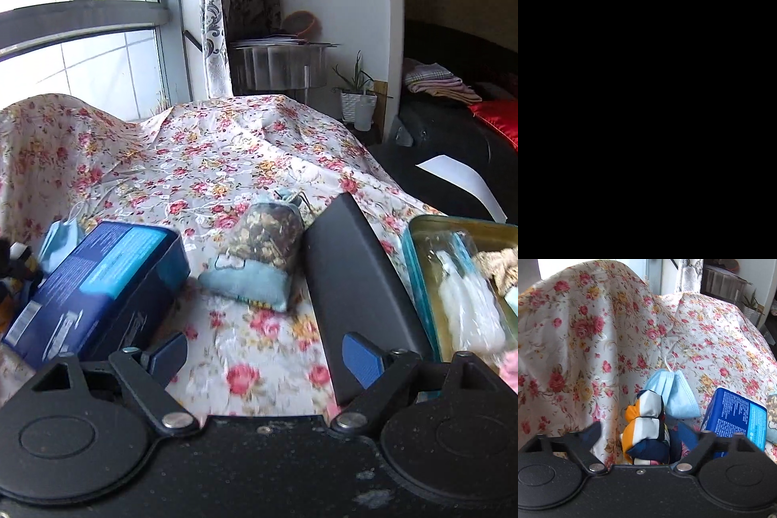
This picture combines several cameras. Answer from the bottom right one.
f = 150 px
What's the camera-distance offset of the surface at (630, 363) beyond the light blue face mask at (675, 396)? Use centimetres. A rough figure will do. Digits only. 5
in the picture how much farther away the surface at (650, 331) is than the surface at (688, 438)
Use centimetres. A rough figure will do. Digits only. 19
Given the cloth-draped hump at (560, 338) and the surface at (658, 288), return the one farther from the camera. surface at (658, 288)
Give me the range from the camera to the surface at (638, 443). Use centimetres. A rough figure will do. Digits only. 13
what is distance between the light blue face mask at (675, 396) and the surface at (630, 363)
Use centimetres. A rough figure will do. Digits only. 10
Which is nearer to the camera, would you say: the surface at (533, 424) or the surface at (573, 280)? surface at (533, 424)
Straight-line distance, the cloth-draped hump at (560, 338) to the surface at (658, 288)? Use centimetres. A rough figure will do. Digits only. 121
